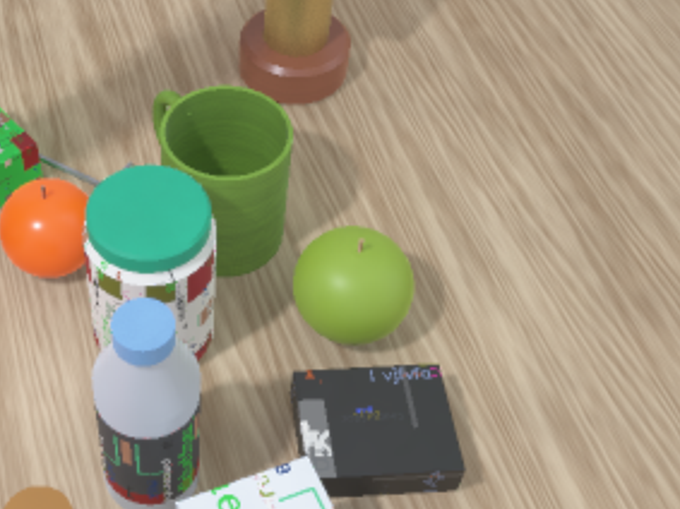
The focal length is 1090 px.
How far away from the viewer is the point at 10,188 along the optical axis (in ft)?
2.349

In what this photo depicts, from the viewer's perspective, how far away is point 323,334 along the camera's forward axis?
2.165 ft

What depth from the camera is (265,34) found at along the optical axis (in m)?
0.795

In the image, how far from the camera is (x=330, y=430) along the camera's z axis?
2.016 feet
